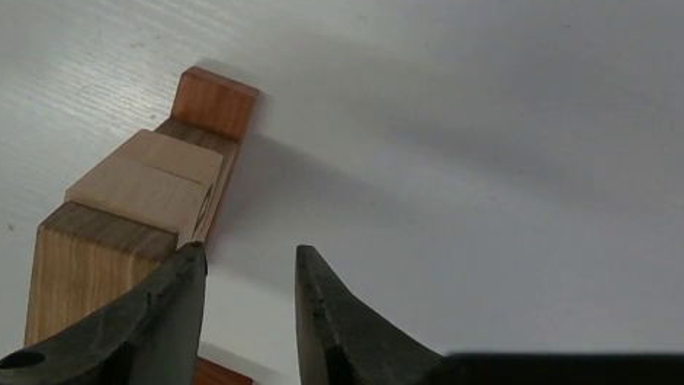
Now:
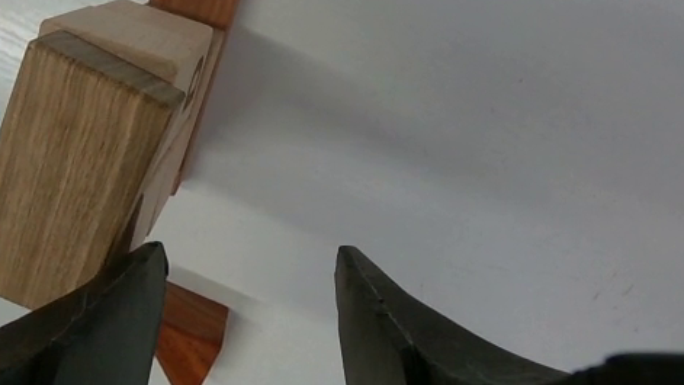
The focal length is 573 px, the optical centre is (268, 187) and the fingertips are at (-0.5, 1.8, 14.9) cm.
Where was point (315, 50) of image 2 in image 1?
[323, 151]
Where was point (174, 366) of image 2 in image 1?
out of view
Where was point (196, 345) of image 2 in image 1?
out of view
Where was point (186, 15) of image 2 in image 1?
[203, 129]
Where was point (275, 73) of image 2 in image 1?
[284, 170]
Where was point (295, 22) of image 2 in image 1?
[304, 128]
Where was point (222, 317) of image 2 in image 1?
out of view
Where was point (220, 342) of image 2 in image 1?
out of view
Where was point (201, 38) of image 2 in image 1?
[209, 174]
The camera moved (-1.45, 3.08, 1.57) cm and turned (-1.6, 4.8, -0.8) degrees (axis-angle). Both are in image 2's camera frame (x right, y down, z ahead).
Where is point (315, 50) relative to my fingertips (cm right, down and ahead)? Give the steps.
Match in image 1: (323, 151)
Lens distortion: small
Without the rotation = (323, 151) rotated by (1.6, -4.8, 0.8) degrees = (275, 136)
Shift in y = 136 - 50 = 86 px
Pixels from centre = 136 - 187 = -51 px
Depth = (focal length * move down - pixels from centre * move ahead) / shift = (573 * 3.08 - (-51) * 1.57) / 86 = (1764.84 - (-80.07)) / 86 = 1844.91 / 86 = 21.5 cm
Right of the camera = (x - centre x) * depth / focal length = (315 - 268) * 21.5 / 573 = 1.8 cm
Down from the camera = (y - centre y) * depth / focal length = (50 - 187) * 21.5 / 573 = -5.1 cm
From the fingertips = (right, down, depth) - fingertips = (1.8, -5.1, 21.5) - (-0.5, 1.8, 14.9) = (2.3, -6.9, 6.6) cm
Would the fingertips close on that exact spot? no
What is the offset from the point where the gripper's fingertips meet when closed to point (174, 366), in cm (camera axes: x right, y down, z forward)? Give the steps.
Match in image 1: out of view, so can't triangulate
Depth ≈ 24.9 cm
Right of the camera = (x - centre x) * depth / focal length = (174 - 268) * 24.9 / 573 = -4.1 cm
Down from the camera = (y - centre y) * depth / focal length = (366 - 187) * 24.9 / 573 = 7.8 cm
From the fingertips = (right, down, depth) - fingertips = (-4.1, 7.8, 24.9) - (-0.5, 1.8, 14.9) = (-3.6, 6.0, 10.0) cm
Would the fingertips close on that exact spot? no
